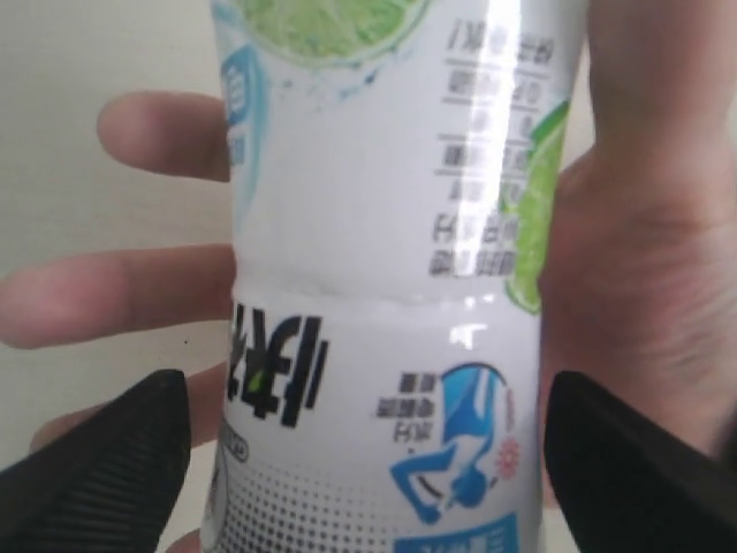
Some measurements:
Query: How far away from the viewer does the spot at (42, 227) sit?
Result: It's 0.197 m away.
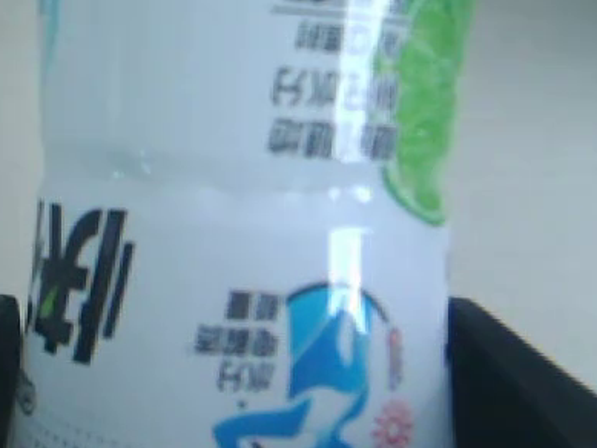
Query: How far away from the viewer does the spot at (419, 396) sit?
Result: It's 0.095 m away.
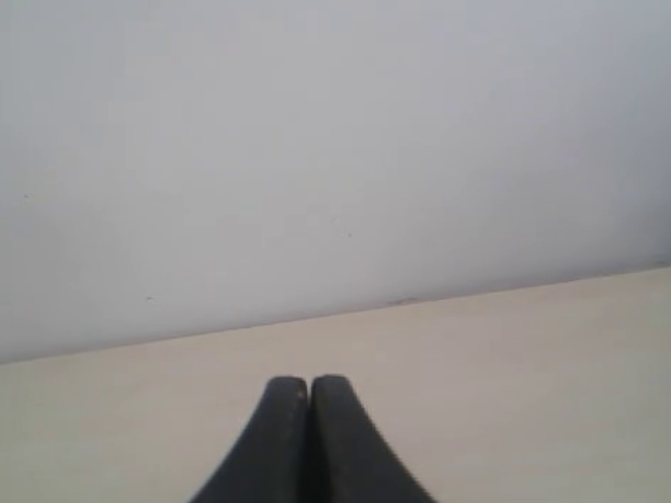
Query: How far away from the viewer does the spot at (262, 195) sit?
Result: It's 0.675 m away.
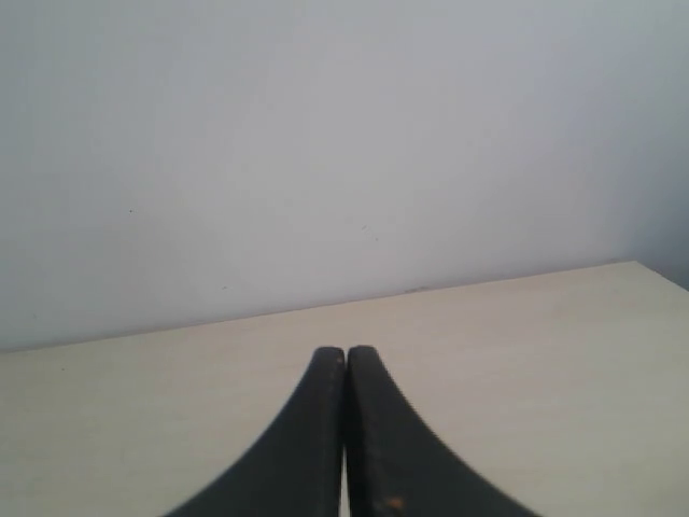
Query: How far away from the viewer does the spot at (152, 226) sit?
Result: It's 0.667 m away.
